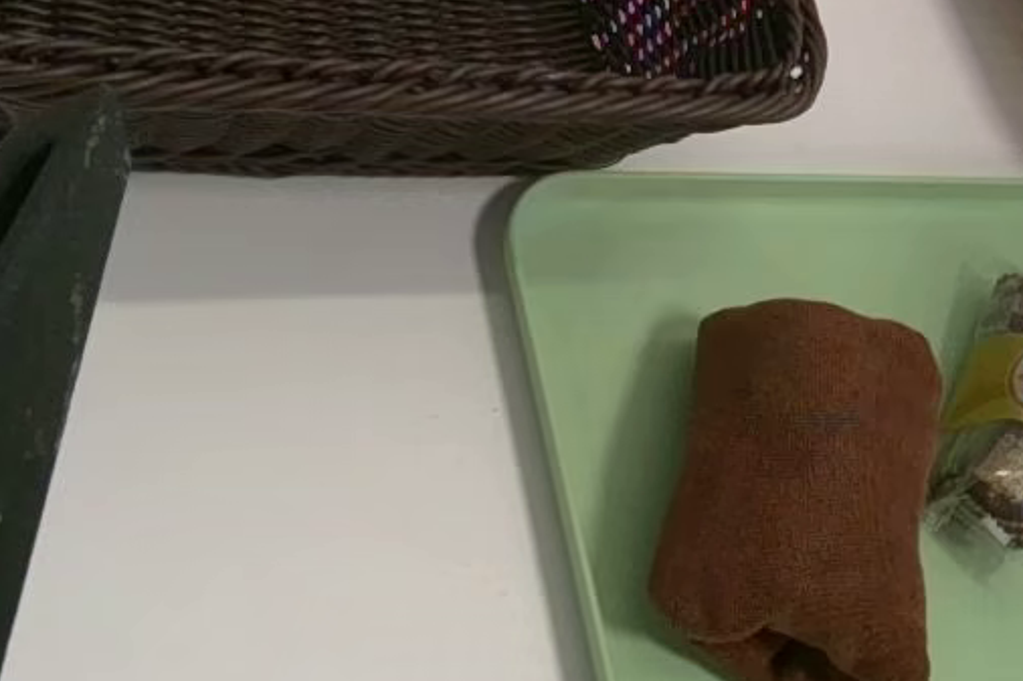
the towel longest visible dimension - 0.111 m
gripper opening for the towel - 0.078 m
